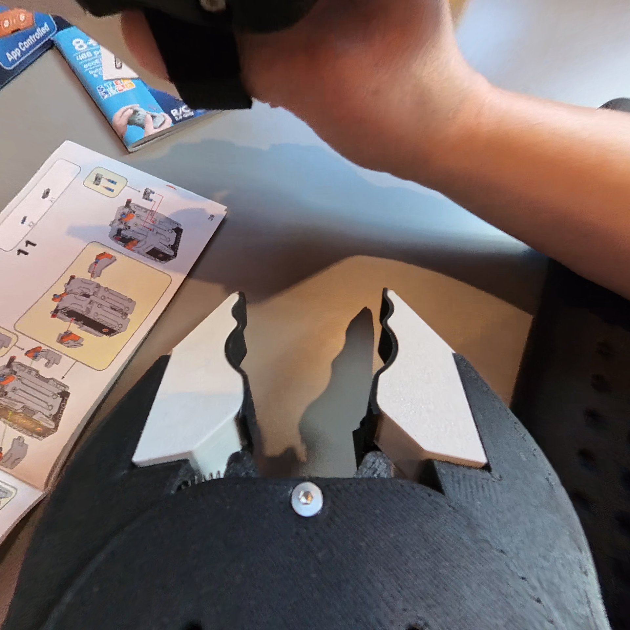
Query: Depth to point 409,230, please. [cm] Roughly is fine. Write numbers in words.
Result: nineteen centimetres
Query: Determine the additional camera distance of point 14,290 over point 340,137. [cm] Roughly is fine. Write numbers in words.
Result: five centimetres
Query: Estimate the real-world distance between point 619,107 and point 409,230. [cm] Roughly is fine. Write numbers in words.
Result: twenty centimetres
Query: How far apart, point to point, are point 264,82 and point 410,112? [cm] Roughly is fine. Write numbers in words.
Result: five centimetres
Query: From the camera's point of view, is point 410,112 more than 6 centimetres away?
Result: yes
Query: Point 365,409 is less than 8 centimetres from camera, true?
Result: no
